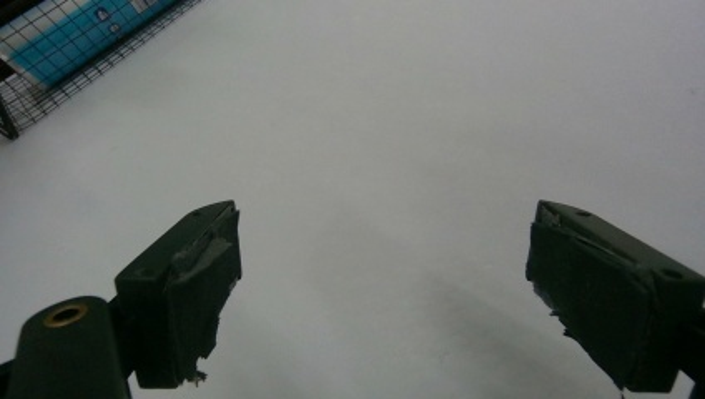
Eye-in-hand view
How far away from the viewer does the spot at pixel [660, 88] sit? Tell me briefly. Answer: Roughly 17.2 cm from the viewpoint.
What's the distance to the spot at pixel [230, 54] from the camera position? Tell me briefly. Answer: Maybe 30.9 cm.
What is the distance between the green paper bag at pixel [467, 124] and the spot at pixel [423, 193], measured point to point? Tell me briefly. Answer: I can't find the green paper bag in this picture.
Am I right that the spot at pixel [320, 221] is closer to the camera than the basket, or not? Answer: Yes
